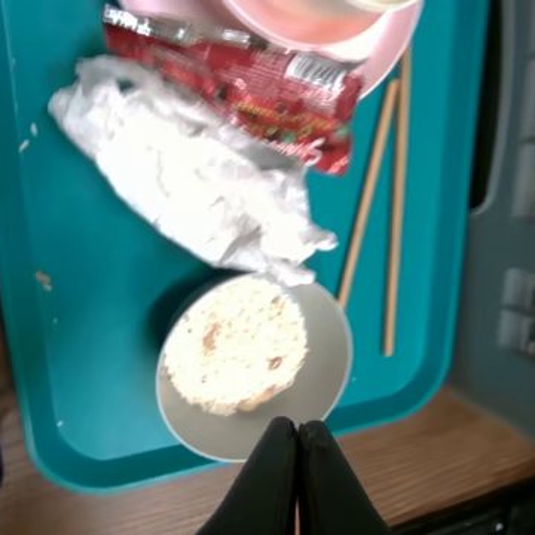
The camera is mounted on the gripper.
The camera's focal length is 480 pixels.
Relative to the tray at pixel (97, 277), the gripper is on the right.
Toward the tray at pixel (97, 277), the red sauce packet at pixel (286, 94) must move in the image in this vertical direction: down.
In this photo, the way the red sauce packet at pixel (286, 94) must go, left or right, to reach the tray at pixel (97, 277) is left.
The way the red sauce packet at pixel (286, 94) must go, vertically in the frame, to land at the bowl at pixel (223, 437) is down.
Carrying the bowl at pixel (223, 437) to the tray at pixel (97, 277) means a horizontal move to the left in the frame.
